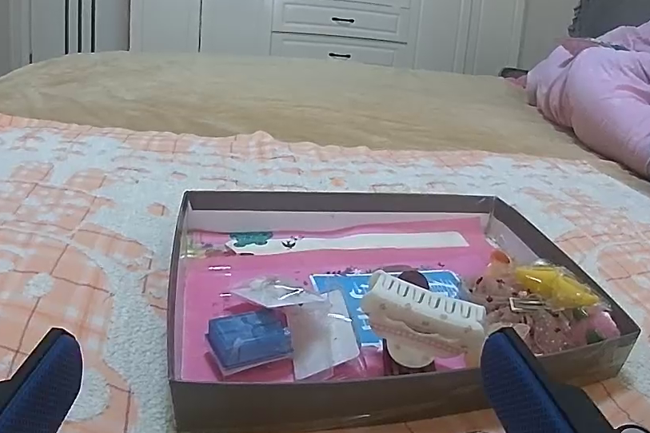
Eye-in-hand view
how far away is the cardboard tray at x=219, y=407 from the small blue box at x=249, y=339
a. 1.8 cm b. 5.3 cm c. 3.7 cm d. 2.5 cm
b. 5.3 cm

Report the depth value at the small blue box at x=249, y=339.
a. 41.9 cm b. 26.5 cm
b. 26.5 cm

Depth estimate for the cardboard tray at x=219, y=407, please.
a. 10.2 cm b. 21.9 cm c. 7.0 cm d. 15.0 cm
b. 21.9 cm

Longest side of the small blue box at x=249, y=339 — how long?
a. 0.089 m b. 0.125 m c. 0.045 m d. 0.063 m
c. 0.045 m

